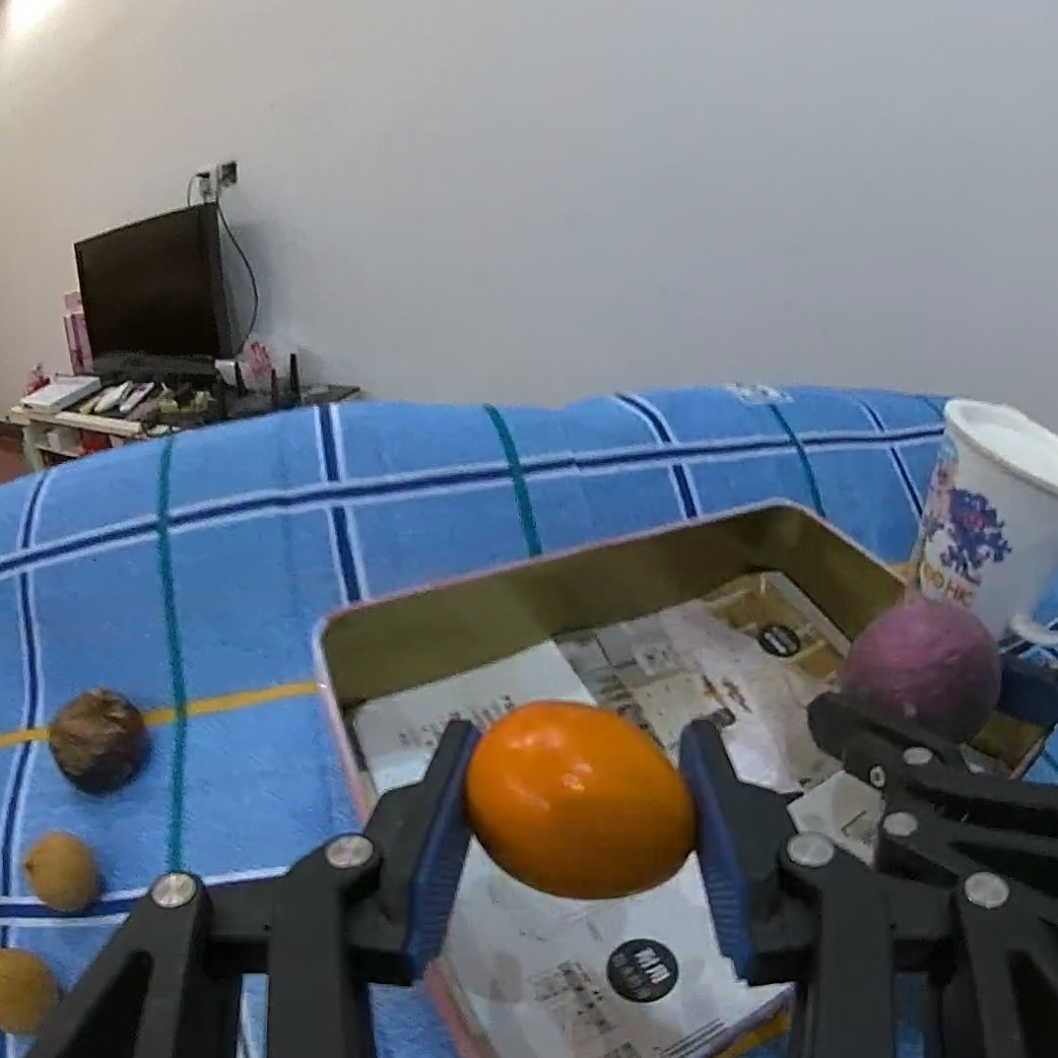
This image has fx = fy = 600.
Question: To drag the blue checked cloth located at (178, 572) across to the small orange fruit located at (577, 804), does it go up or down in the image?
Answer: Down.

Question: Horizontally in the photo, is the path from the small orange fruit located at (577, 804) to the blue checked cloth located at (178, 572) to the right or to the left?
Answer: Left.

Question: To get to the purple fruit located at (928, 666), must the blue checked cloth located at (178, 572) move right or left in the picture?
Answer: Right.

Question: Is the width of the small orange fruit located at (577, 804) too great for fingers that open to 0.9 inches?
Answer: Yes.

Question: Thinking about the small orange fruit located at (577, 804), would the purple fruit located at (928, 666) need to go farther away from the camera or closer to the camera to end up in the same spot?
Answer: Closer.

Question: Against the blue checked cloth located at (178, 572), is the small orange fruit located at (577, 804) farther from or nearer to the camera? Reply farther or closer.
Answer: Closer.

